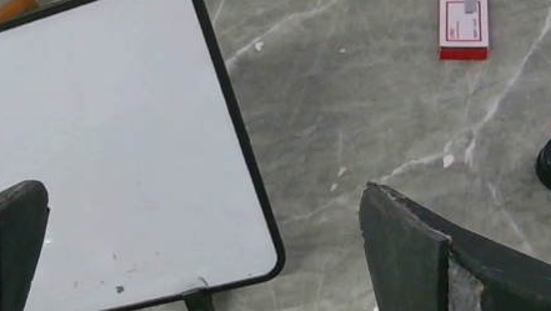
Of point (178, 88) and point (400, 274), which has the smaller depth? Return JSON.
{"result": "point (400, 274)"}
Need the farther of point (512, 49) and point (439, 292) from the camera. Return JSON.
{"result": "point (512, 49)"}
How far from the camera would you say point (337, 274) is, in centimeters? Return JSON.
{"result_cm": 39.2}
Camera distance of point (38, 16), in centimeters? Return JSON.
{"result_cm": 28.3}
